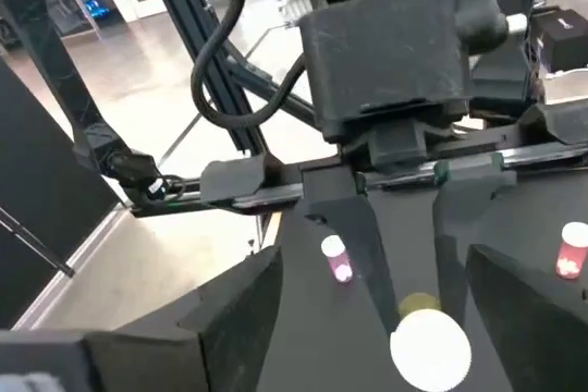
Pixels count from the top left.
Along the line the hand is pointing, how far ahead of the fingertips does the white cap at (576, 233) lie? Report lengths in inches.
Roughly 8.2 inches

can u tell if the white cap at (576, 233) is left or right of gripper
Right

